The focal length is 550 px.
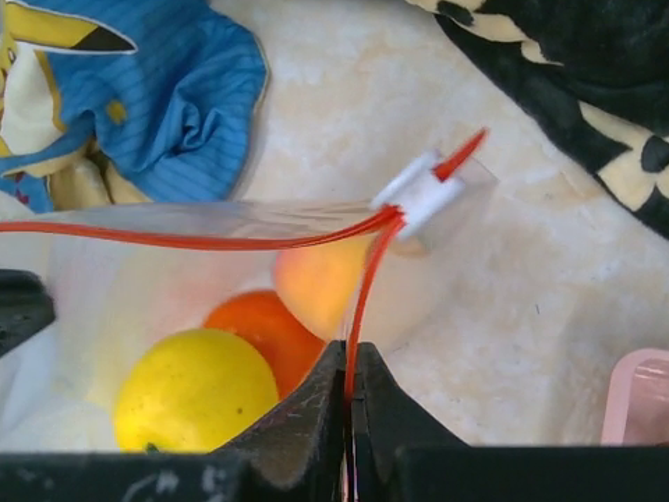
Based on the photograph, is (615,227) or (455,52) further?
(455,52)

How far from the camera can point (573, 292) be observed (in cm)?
37.2

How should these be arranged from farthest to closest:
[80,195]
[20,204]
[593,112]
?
[20,204]
[80,195]
[593,112]

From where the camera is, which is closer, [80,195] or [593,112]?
[593,112]

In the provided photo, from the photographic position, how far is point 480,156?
411 mm

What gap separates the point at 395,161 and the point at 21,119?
0.922 ft

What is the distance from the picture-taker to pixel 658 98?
1.106ft

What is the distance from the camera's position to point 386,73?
1.467ft

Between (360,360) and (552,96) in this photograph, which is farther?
(552,96)

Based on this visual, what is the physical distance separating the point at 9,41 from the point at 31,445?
1.038 ft

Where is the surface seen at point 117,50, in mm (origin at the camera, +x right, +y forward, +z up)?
(-162, 424, 150)

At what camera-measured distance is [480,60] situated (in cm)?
42.0

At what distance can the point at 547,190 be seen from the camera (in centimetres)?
39.2

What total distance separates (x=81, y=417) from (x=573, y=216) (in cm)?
41.4

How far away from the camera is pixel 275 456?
7.2cm

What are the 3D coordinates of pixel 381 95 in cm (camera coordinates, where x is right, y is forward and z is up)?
(3.8, 44.4, 12.5)

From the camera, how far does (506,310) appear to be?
0.382 meters

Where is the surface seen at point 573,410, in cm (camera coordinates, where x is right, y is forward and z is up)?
(16.2, 35.5, -10.8)

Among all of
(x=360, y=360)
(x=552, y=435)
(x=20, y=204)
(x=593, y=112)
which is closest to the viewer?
(x=360, y=360)

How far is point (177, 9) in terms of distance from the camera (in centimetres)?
47.3

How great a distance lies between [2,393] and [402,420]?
489 mm

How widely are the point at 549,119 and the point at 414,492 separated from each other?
40.4cm

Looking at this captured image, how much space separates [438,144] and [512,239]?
0.307ft
